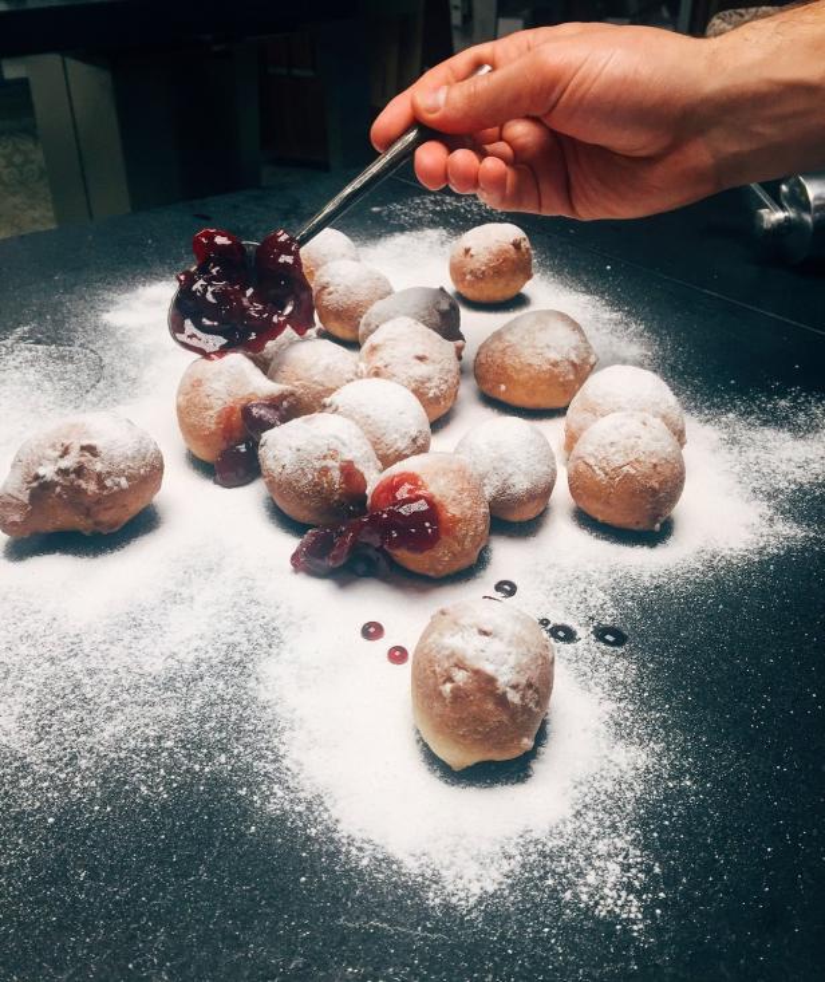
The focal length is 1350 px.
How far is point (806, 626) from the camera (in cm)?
43.6
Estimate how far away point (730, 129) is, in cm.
50.8
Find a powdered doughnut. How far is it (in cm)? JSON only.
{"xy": [481, 682], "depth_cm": 38.4}
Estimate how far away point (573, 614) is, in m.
0.44
